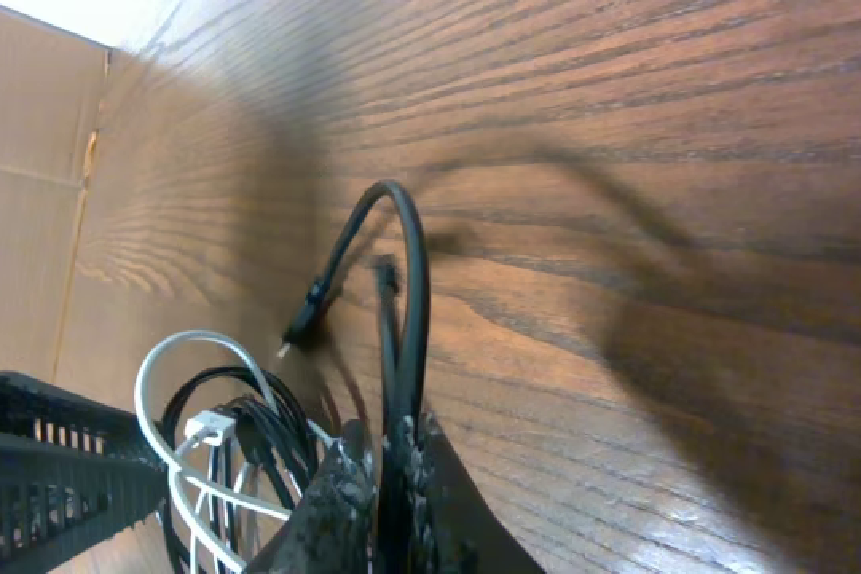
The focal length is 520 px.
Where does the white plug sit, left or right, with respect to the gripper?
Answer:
left
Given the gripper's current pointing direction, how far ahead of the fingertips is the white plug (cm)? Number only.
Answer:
8.4
